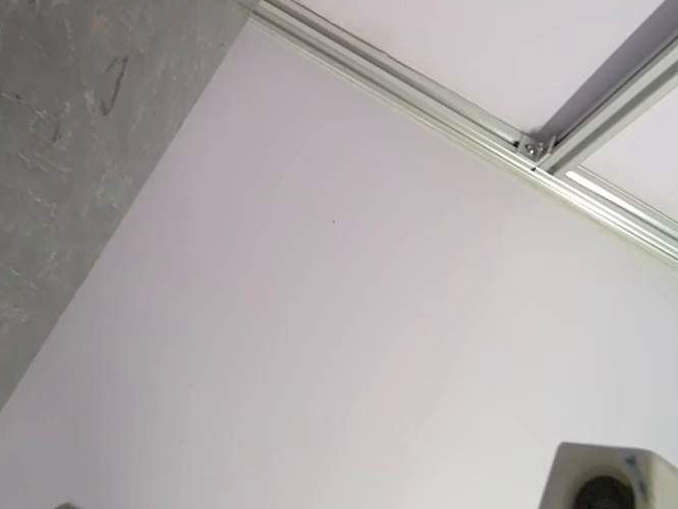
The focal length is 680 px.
Q1. Tell me the distance between point (605, 258) and point (432, 192). (in mm)
A1. 225 millimetres

Q2. How much further away from here is point (432, 192) than point (65, 239)? (in mm)
A2. 314 millimetres

Q3. From this vantage point, how far off is point (384, 190)? (in mm)
A3. 786 millimetres

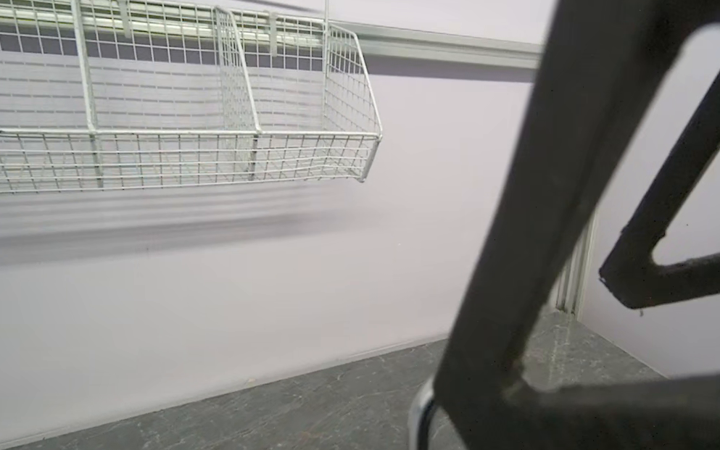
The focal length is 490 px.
Q4. Tell me the distance between point (287, 427) and point (245, 448). (in mm)
A4. 46 millimetres

Q5. How much further away from here is point (415, 227) than point (287, 427)? (in mm)
A5. 150 millimetres

Q6. From this vantage point, how far off is point (245, 448)? (in mm)
A6. 530 millimetres

